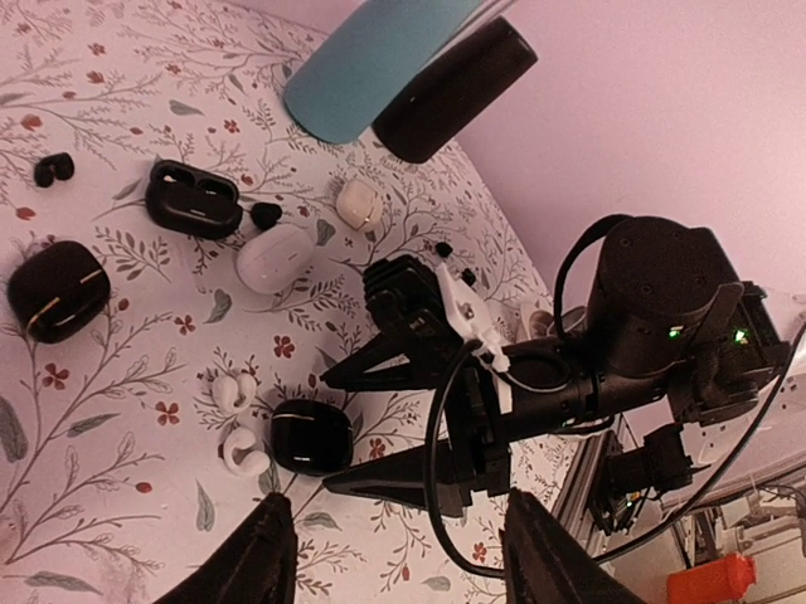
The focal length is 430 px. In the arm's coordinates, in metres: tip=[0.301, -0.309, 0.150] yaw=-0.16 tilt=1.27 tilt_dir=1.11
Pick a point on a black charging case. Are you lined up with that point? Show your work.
Black charging case: pixel (189, 200)
Where the gripper would land, going straight down: (195, 537)
Gap right in the image ≈ -0.066 m
Gap up in the image ≈ 0.179 m
Image right, in the arm's axes = (cos(yaw), sin(yaw)) = (cos(-0.16), sin(-0.16)) = (0.987, -0.159)
Image up, in the arm's axes = (-sin(yaw), cos(yaw)) = (0.159, 0.987)
Move = gap right × image right + gap up × image up = -0.066 × (0.987, -0.159) + 0.179 × (0.159, 0.987) = (-0.037, 0.187) m
Goal = tip + move = (0.301, -0.309) + (-0.037, 0.187) = (0.264, -0.122) m
Length of the move = √((-0.037)² + 0.187²) = 0.191 m
Lined up (within 0.02 m)? 0.191 ≥ 0.02, so no
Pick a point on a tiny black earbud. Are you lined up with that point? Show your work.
Tiny black earbud: pixel (265, 214)
Where the gripper would land, going straight down: (195, 537)
Gap right in the image ≈ -0.012 m (measured parallel to the ground, though from here the point appears right of the landing spot)
Gap up in the image ≈ 0.219 m
Image right, in the arm's axes = (cos(yaw), sin(yaw)) = (cos(-0.16), sin(-0.16)) = (0.987, -0.159)
Image up, in the arm's axes = (-sin(yaw), cos(yaw)) = (0.159, 0.987)
Move = gap right × image right + gap up × image up = -0.012 × (0.987, -0.159) + 0.219 × (0.159, 0.987) = (0.023, 0.218) m
Goal = tip + move = (0.301, -0.309) + (0.023, 0.218) = (0.324, -0.091) m
Length of the move = √(0.023² + 0.218²) = 0.219 m
Lined up (within 0.02 m)? 0.219 ≥ 0.02, so no
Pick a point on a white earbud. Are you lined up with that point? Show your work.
White earbud: pixel (242, 439)
Where the gripper would land, going straight down: (195, 537)
Gap right in the image ≈ 0.014 m
Gap up in the image ≈ 0.058 m
Image right, in the arm's axes = (cos(yaw), sin(yaw)) = (cos(-0.16), sin(-0.16)) = (0.987, -0.159)
Image up, in the arm's axes = (-sin(yaw), cos(yaw)) = (0.159, 0.987)
Move = gap right × image right + gap up × image up = 0.014 × (0.987, -0.159) + 0.058 × (0.159, 0.987) = (0.023, 0.055) m
Goal = tip + move = (0.301, -0.309) + (0.023, 0.055) = (0.324, -0.254) m
Length of the move = √(0.023² + 0.055²) = 0.060 m
Lined up (within 0.02 m)? 0.060 ≥ 0.02, so no
